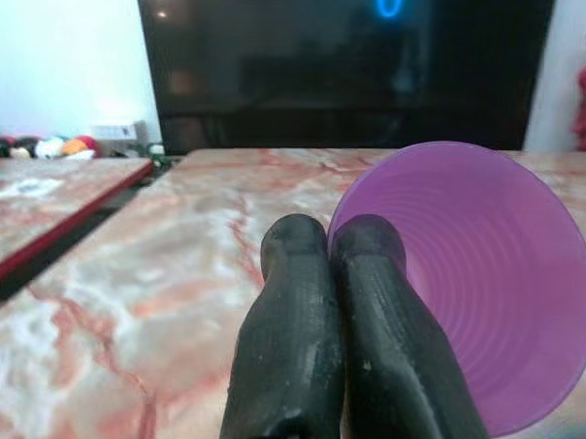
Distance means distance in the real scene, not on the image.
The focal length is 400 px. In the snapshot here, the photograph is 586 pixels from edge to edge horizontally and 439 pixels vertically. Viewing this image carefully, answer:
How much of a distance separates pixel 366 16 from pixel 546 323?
0.992 m

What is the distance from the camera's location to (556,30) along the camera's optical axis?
1001 mm

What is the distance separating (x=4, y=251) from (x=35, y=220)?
9.7 cm

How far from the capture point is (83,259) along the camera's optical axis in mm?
449

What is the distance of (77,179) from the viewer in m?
0.761

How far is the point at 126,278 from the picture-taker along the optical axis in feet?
1.343

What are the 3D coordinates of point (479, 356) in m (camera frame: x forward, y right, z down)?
(0.123, 0.059, 0.043)

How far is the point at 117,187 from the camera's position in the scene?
2.417 ft

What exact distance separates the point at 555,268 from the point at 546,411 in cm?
3.7

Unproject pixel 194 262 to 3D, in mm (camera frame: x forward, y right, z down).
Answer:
(435, -108, 47)

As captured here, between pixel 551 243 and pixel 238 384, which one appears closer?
pixel 238 384

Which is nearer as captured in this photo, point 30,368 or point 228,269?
point 30,368

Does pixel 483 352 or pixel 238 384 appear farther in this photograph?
pixel 483 352

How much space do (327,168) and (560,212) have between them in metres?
0.629

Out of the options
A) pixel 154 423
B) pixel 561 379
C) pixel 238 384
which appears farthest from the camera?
pixel 154 423

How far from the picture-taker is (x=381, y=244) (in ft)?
0.285

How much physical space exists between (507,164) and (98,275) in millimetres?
414

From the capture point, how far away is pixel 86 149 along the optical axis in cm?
129.2

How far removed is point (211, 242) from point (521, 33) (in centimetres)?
91.9

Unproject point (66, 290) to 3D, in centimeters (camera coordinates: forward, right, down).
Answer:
(39.5, -22.5, 7.0)

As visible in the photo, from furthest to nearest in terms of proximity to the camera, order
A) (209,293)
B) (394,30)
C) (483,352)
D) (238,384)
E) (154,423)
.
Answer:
(394,30) → (209,293) → (154,423) → (483,352) → (238,384)

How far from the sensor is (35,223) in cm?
58.0

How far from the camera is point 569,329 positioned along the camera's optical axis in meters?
0.102
